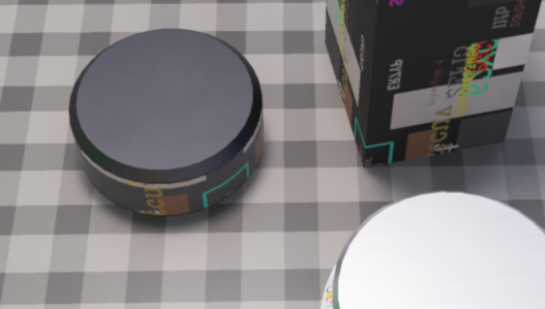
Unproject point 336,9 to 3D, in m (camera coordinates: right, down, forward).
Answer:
(0.029, -0.066, 0.496)

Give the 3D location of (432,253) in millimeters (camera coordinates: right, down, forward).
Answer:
(51, 32, 351)

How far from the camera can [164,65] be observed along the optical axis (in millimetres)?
494

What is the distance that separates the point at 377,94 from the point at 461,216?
110mm

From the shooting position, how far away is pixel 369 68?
0.447 m

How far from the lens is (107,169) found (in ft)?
1.533

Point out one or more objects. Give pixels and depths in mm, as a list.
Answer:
- can (167,121): 476 mm

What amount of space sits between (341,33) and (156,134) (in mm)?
95

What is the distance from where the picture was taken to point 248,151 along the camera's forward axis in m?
0.480

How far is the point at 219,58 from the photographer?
49.5 centimetres

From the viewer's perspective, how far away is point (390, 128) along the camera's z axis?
479 mm

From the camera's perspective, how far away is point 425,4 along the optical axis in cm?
41.5

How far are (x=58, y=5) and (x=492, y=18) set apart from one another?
0.774 feet

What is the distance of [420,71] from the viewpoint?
0.450 m
